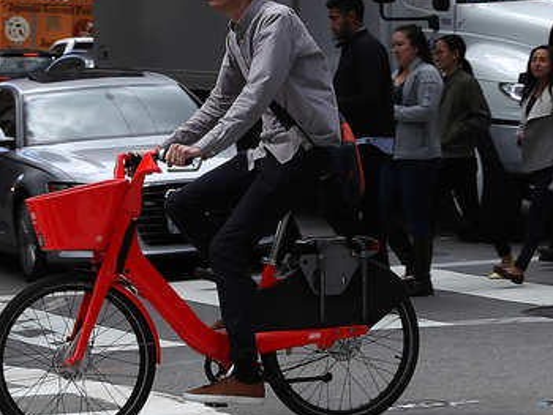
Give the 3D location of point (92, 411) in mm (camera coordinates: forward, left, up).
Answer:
(7956, 706, -782)

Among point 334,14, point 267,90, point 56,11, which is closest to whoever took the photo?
point 267,90

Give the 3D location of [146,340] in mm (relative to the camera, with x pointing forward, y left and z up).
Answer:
(7988, 503, -512)

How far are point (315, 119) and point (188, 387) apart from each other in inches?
80.4

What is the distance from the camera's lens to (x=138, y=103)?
1581 centimetres

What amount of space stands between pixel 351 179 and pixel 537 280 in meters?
6.00

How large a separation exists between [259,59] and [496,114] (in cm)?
833

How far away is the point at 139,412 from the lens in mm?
8404

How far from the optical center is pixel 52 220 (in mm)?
7771

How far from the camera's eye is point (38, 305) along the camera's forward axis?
7800 mm

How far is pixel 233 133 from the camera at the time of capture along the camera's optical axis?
25.3 ft

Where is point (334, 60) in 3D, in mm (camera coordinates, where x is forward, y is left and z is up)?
(17256, -484, 1234)

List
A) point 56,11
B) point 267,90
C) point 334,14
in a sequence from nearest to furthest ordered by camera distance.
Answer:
point 267,90, point 334,14, point 56,11

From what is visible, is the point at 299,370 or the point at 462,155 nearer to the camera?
the point at 299,370

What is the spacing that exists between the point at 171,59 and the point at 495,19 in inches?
187

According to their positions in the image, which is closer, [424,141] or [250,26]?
[250,26]

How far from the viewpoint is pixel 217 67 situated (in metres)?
19.0

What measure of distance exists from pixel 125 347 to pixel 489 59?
28.3 ft

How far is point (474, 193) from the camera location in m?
13.6

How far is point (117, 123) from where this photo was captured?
1545 cm

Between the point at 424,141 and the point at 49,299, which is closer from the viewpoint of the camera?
the point at 49,299

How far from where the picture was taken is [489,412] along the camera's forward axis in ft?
28.2

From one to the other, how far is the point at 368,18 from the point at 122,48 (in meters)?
5.07
